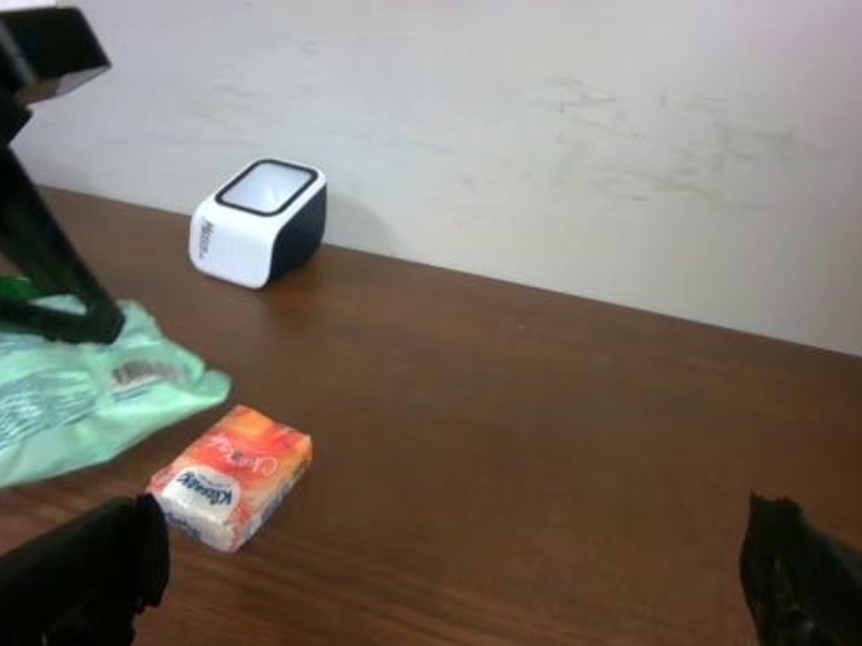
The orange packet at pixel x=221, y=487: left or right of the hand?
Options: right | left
left
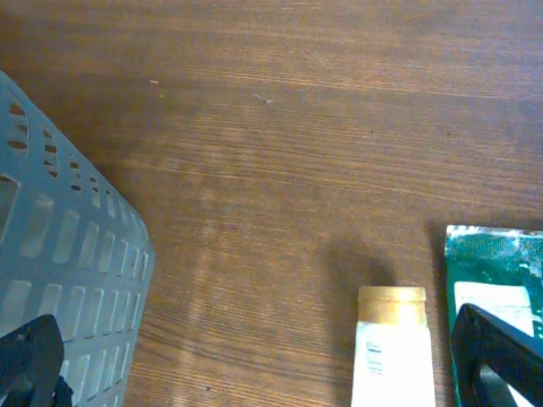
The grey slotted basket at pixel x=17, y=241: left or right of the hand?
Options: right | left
left
